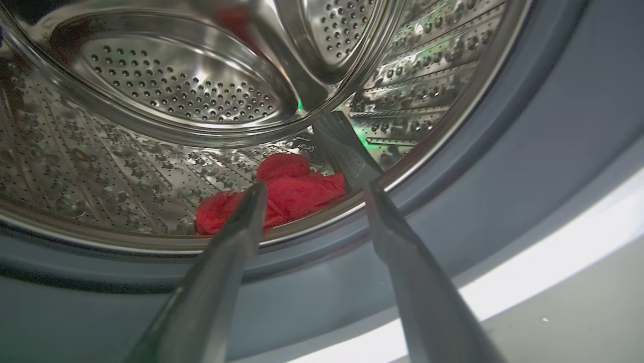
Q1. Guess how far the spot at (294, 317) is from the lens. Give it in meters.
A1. 0.17

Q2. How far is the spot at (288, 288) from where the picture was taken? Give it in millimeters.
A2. 189

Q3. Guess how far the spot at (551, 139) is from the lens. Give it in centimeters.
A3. 13

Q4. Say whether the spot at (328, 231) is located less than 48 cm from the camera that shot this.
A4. yes

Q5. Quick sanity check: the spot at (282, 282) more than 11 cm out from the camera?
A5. yes

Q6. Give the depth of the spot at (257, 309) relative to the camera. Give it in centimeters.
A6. 17

